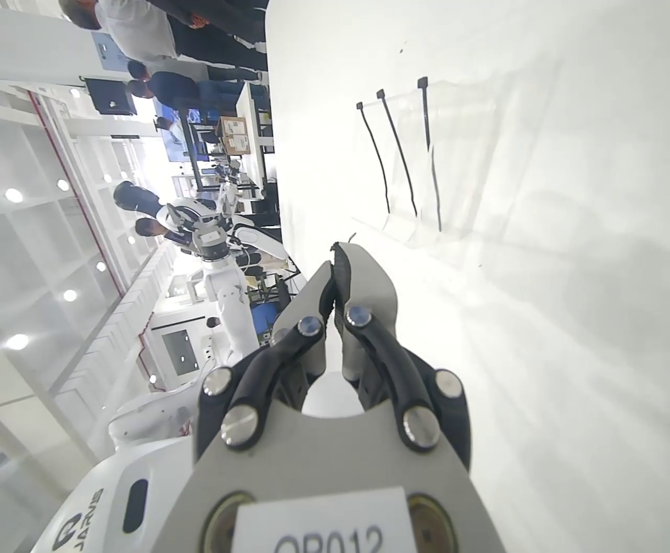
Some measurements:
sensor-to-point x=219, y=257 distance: 58.5 cm
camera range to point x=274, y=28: 48.3 cm
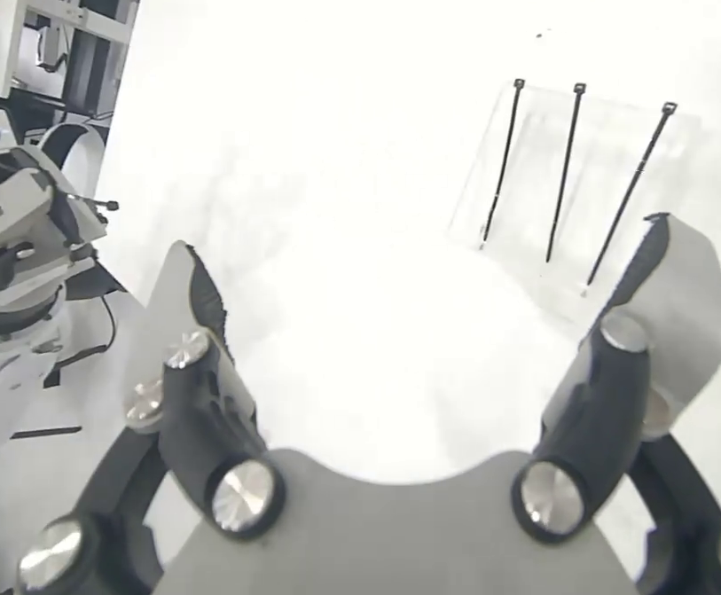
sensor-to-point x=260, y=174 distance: 39.4 cm
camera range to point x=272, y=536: 7.4 cm
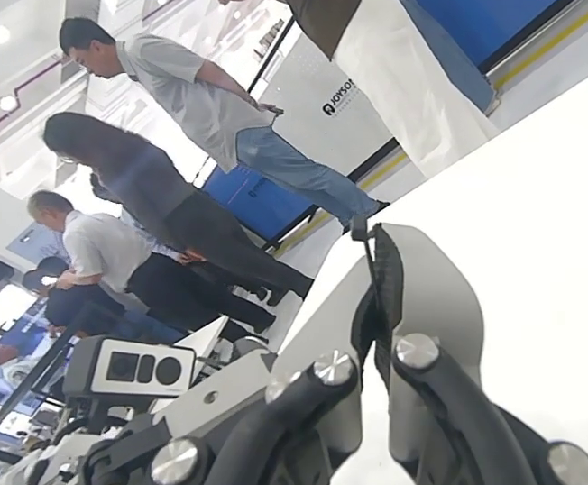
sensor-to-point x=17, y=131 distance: 494.1 cm
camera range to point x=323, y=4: 116.0 cm
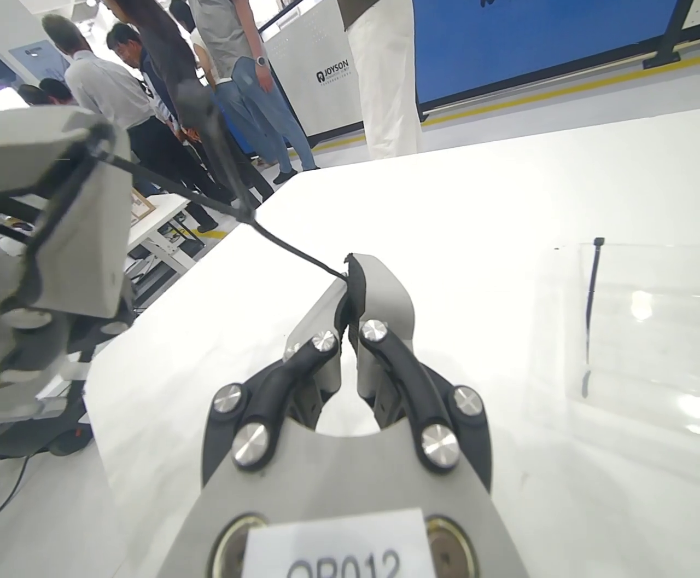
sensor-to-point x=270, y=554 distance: 4.2 cm
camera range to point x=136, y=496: 21.7 cm
